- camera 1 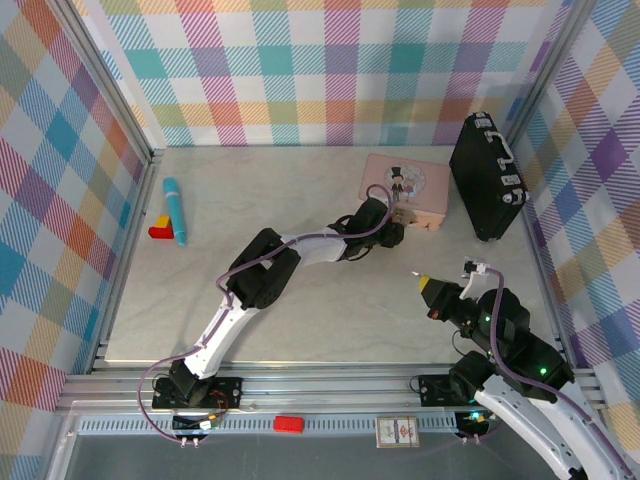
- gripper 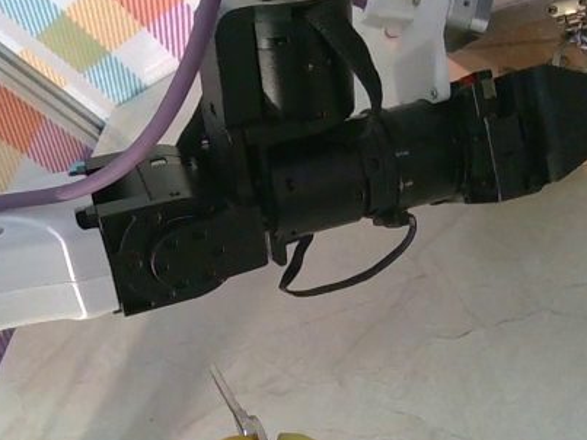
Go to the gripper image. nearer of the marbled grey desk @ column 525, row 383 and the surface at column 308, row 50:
the surface at column 308, row 50
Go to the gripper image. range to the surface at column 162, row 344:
21 inches
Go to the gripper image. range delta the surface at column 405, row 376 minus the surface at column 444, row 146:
2 inches
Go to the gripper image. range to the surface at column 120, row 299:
10 inches
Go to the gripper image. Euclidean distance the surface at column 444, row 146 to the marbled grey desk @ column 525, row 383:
5 inches
